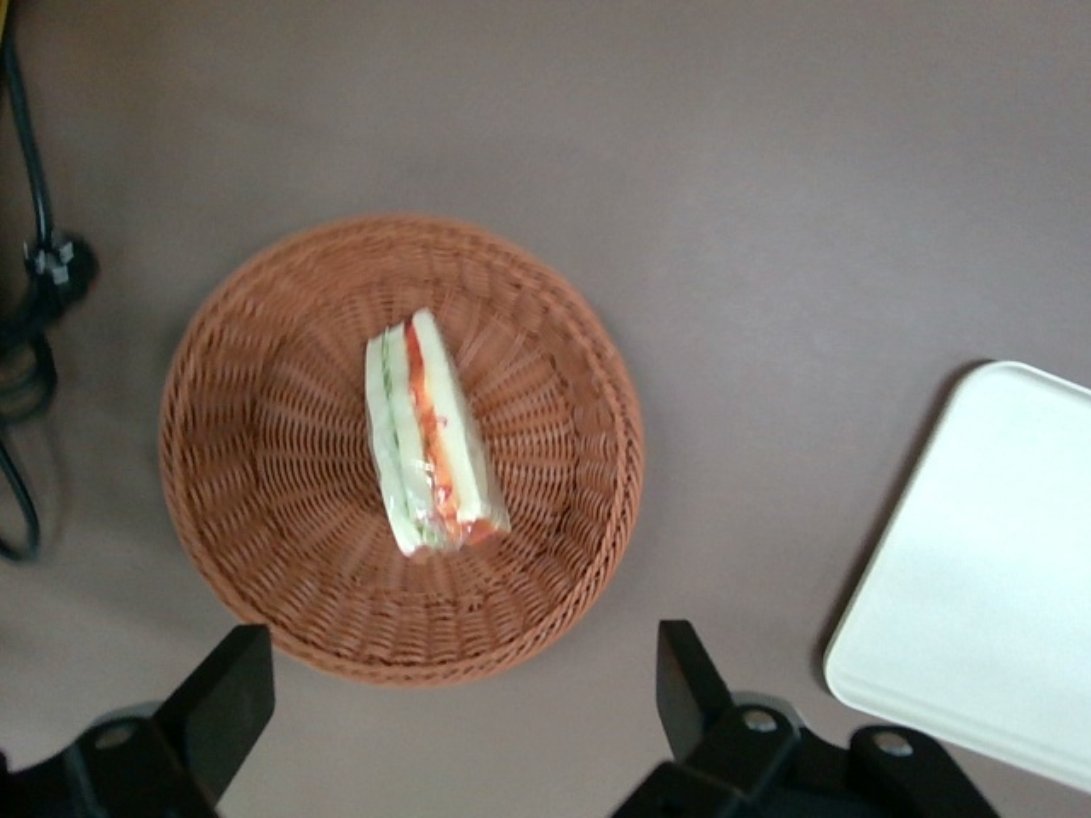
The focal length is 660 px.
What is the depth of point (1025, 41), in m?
0.41
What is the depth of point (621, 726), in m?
0.49
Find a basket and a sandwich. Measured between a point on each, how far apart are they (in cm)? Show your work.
Basket: pixel (270, 486), depth ≈ 44.8 cm
Sandwich: pixel (437, 481), depth ≈ 34.2 cm
Difference in the image plane ≈ 13.3 cm
Depth difference = 44.8 - 34.2 = 10.6 cm
Distance = √(difference in the image plane² + depth difference²) = √(13.3² + 10.6²) = 17.0 cm
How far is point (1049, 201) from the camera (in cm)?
42.4
